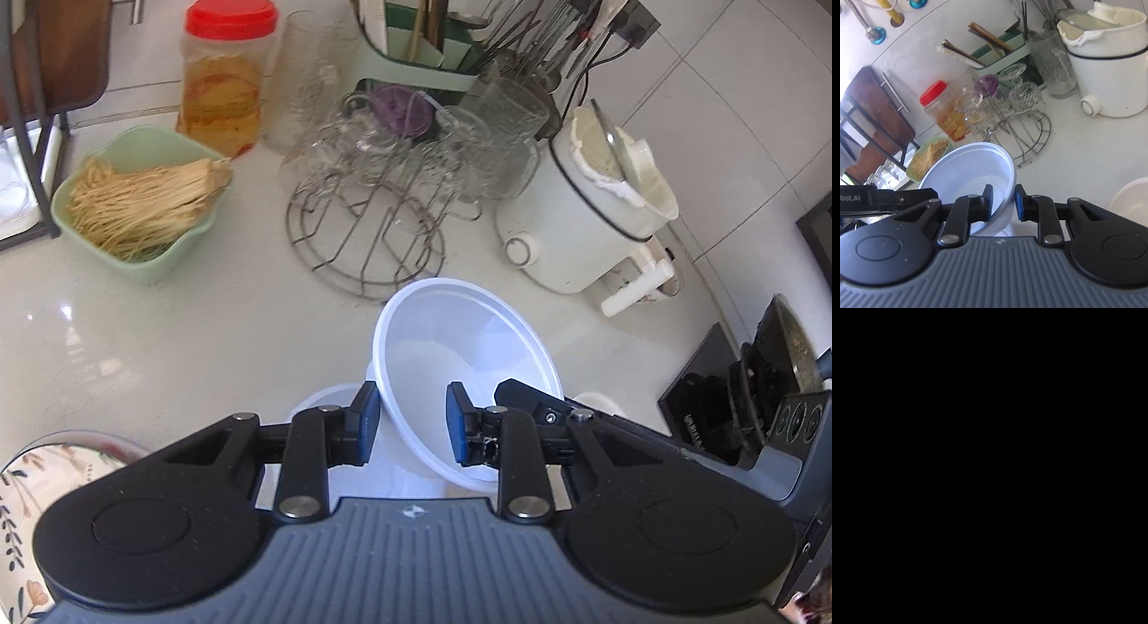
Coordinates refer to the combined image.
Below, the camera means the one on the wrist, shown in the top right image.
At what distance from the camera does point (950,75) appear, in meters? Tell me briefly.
Point (950,75) is at a depth of 0.472 metres.
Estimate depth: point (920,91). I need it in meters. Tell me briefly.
The range from the camera to point (920,91) is 0.482 metres.
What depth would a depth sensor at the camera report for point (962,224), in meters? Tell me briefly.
From where the picture was taken, point (962,224) is about 0.067 metres away.
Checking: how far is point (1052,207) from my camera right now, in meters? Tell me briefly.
Looking through the camera, point (1052,207) is about 0.082 metres away.
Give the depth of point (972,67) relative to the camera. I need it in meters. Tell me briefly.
The depth of point (972,67) is 0.399 metres.
